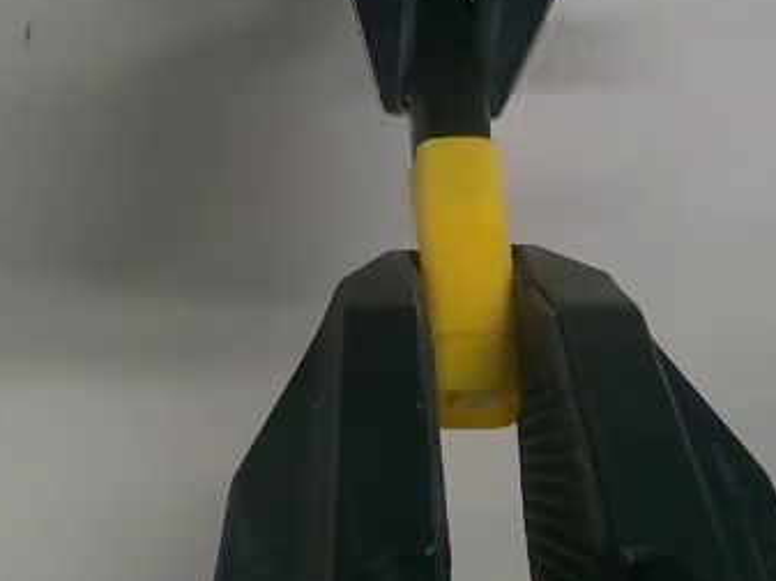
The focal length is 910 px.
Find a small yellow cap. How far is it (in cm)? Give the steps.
Location: (463, 217)
Opposite edges: (456, 136), (478, 428)
Apparent size = √((478 - 456)² + (428 - 136)²) = 293 px
Real size ≈ 3.2 cm
Depth = focal length · real size / apparent size = 910 · 3.2 / 293 = 9.9 cm
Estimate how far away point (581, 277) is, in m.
0.088
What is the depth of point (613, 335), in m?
0.076
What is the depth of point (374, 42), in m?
0.112
